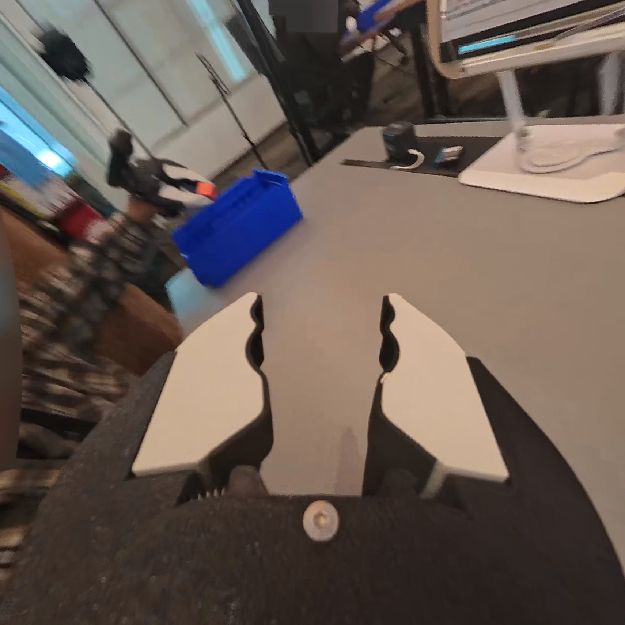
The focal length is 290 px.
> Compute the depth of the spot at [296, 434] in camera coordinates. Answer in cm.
Close to 34.8 cm.
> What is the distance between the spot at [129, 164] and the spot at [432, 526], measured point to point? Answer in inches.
Roughly 25.4 in in a straight line.
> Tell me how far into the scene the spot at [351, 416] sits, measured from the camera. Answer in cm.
That's 32.9 cm.
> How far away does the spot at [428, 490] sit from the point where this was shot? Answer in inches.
It's about 2.5 in away.
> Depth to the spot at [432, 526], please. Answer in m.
It's roughly 0.047 m from the lens.
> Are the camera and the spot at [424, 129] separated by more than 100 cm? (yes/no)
No.
